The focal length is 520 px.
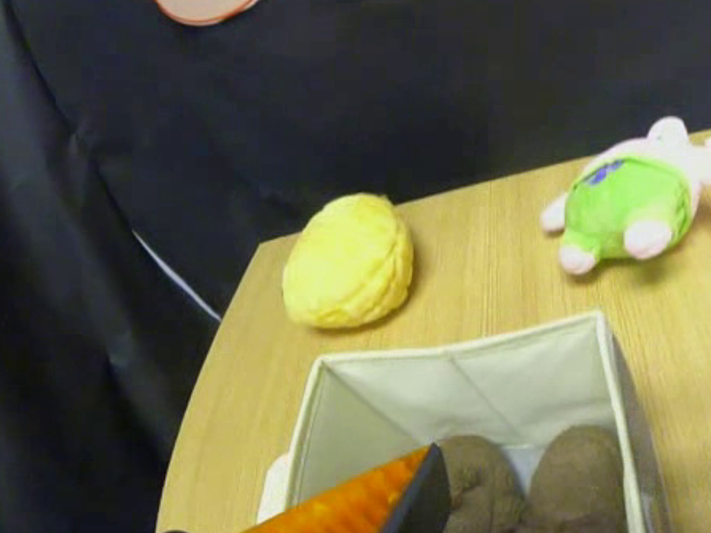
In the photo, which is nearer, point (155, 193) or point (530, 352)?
point (530, 352)

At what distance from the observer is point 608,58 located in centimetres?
57.2

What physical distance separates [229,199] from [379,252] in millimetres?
466

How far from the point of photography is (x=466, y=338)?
0.514 meters

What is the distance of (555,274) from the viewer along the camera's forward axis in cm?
51.6

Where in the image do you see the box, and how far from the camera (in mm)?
[477,369], 291 mm

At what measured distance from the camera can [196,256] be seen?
103.8cm

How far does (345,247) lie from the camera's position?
1.789 ft

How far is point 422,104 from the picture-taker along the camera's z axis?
698 millimetres

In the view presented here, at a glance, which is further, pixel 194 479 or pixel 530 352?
pixel 194 479

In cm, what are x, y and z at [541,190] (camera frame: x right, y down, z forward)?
(24.2, -11.7, 65.0)

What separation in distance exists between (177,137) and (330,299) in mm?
502

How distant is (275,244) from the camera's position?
3.062 feet

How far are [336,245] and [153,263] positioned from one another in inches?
24.02

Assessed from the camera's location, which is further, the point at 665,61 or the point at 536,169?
the point at 536,169

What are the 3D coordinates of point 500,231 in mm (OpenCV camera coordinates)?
(177, -49, 622)

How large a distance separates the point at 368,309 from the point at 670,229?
12.43 inches

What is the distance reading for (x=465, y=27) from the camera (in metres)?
0.601
